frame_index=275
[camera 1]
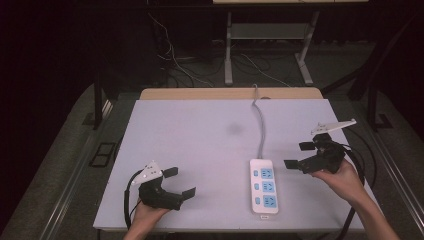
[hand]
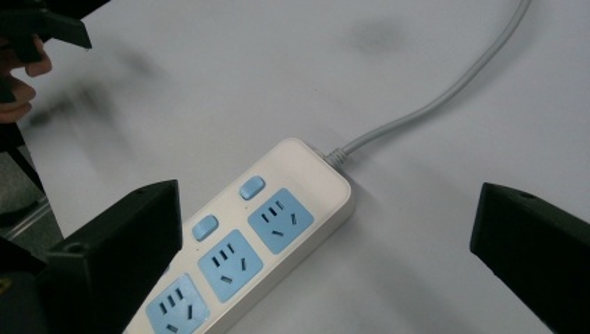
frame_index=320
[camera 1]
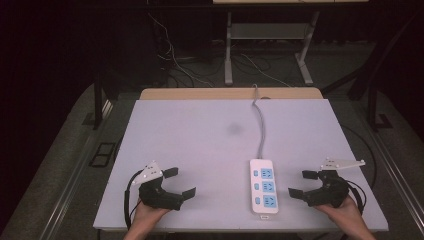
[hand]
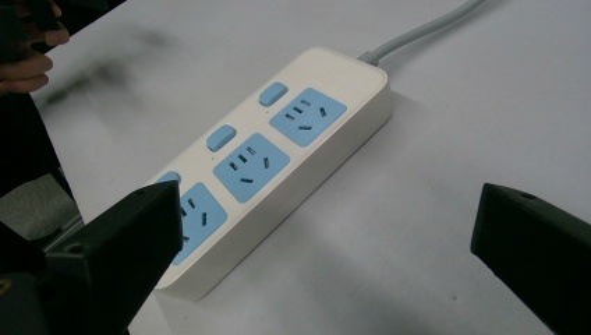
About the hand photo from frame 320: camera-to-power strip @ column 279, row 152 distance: 160 mm
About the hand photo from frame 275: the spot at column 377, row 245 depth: 204 mm
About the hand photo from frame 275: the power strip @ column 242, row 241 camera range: 197 mm
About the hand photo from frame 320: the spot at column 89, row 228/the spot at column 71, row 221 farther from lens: The spot at column 71, row 221
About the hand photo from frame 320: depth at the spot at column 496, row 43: 192 mm
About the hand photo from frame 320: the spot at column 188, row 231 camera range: 150 mm
